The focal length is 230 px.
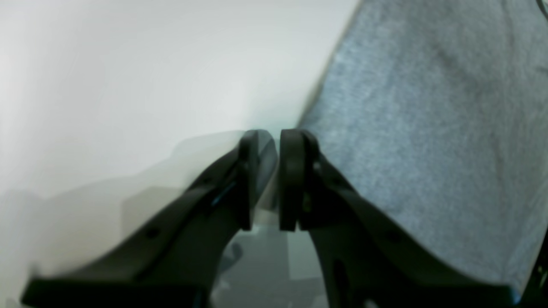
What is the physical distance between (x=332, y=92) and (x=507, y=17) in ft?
0.69

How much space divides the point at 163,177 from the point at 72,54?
60mm

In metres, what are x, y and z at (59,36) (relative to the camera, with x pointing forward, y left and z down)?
(0.087, 0.083, -0.046)

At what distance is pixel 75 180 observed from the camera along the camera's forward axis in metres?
0.09

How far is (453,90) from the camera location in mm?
186

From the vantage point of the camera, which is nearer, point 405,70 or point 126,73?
point 126,73

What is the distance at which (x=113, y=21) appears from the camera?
3.70 inches

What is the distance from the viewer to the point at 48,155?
0.09 m

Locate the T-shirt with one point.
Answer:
(428, 128)

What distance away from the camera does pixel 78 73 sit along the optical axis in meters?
0.09

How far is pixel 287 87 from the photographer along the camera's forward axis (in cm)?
13.0

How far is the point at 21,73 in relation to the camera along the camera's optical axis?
8.3cm

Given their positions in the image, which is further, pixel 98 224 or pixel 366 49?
pixel 366 49

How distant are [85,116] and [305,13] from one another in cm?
11.7

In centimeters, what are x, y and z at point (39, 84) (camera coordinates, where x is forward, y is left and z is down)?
(8.6, 9.0, -2.7)

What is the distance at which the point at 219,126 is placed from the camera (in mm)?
116

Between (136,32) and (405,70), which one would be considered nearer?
(136,32)

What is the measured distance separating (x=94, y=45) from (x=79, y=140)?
0.128 feet
